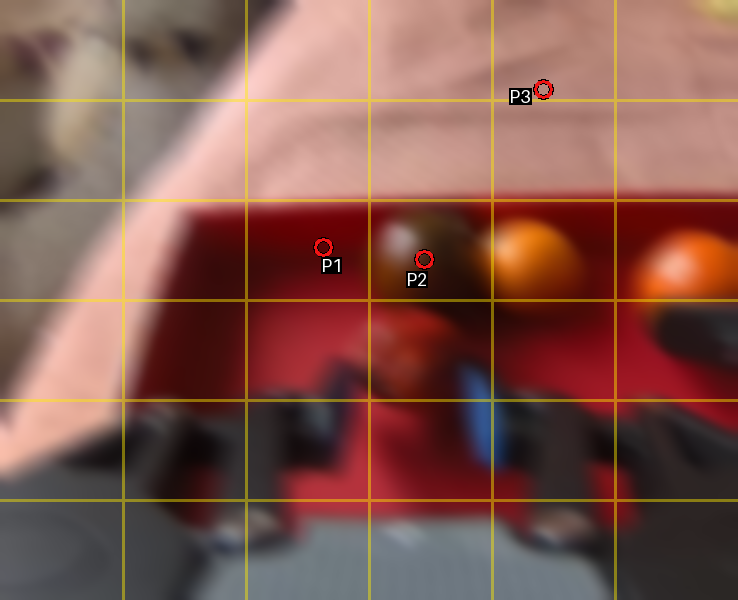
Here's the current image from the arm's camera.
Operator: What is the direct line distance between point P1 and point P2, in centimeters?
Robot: 4.9 cm
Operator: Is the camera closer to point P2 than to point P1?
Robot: yes
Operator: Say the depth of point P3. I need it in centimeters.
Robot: 27.6 cm
